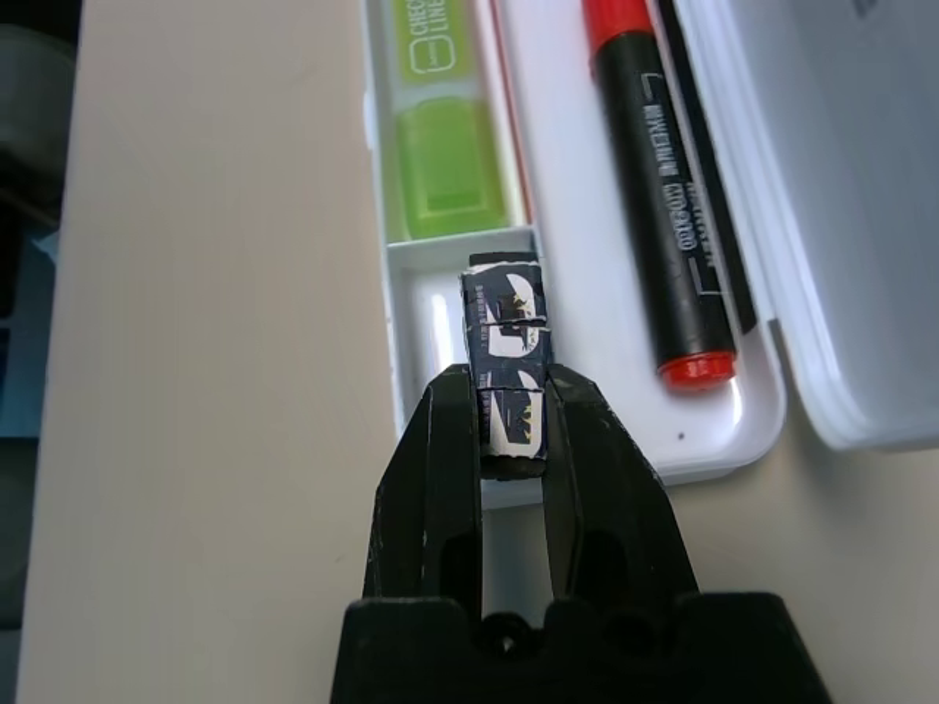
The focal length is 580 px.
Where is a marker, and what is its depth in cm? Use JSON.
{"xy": [693, 338], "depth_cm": 12.8}
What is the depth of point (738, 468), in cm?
13.7
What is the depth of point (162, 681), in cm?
13.0
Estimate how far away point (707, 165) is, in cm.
14.2
